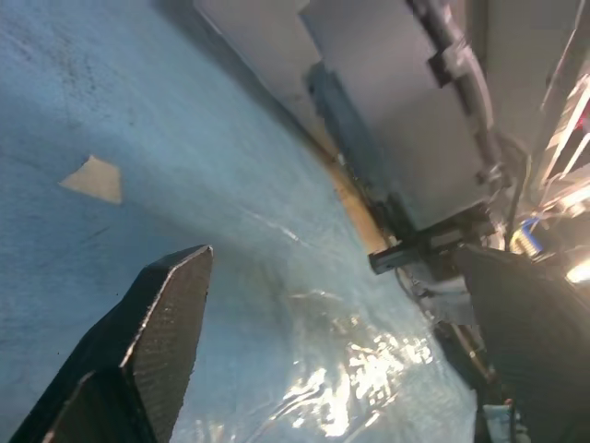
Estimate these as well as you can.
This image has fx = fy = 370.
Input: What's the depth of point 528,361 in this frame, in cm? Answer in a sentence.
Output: Along the camera's viewing axis, point 528,361 is 7.3cm out.
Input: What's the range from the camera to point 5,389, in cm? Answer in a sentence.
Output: The range from the camera to point 5,389 is 9.5cm.
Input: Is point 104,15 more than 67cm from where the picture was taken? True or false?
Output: false
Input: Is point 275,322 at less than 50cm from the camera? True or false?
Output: true
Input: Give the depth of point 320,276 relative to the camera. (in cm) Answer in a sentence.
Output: The distance between the lens and point 320,276 is 38.4cm.
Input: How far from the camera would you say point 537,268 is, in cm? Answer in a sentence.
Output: From the lens, point 537,268 is about 7.8cm away.
